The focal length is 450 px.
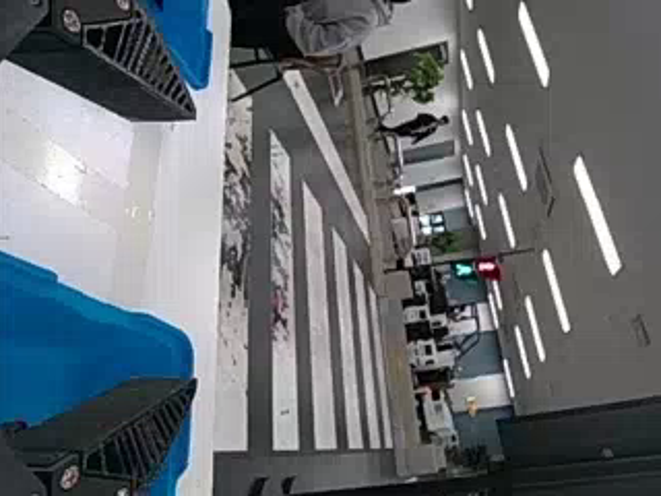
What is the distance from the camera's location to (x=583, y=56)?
12.922 ft

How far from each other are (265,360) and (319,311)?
1.271 meters

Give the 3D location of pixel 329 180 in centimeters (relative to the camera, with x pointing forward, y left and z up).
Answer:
(516.4, 0.5, 77.0)

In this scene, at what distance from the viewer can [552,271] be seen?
611.7 centimetres

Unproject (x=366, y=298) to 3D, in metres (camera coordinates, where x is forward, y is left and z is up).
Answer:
(6.206, -0.507, -0.701)

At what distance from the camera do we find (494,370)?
9.229m

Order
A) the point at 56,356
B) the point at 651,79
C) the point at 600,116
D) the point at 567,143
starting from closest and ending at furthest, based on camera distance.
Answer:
the point at 56,356
the point at 651,79
the point at 600,116
the point at 567,143

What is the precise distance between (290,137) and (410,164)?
4.484m

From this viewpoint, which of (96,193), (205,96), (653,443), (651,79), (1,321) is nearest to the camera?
(1,321)

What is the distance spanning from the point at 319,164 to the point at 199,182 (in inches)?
168.51

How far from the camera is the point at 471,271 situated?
23.179ft

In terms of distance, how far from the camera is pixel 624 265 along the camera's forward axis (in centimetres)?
390.1

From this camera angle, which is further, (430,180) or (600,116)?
(430,180)

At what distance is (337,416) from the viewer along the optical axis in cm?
378.9

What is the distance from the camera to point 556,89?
4.779m

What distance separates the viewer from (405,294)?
732.3 cm

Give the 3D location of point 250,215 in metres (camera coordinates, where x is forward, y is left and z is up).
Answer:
(2.802, 0.485, 0.197)

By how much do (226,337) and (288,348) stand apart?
83.4 cm

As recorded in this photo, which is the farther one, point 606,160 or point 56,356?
point 606,160

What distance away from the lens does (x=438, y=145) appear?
26.064 ft

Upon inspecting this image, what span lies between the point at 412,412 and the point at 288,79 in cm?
544.8

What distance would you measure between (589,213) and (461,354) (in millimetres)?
5537
